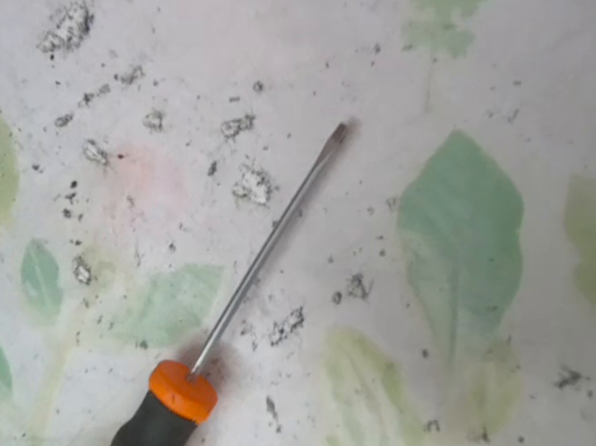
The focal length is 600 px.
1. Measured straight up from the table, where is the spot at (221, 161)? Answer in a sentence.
Its height is 0.0 cm.
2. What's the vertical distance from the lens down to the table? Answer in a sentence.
The camera is at 15.7 cm.
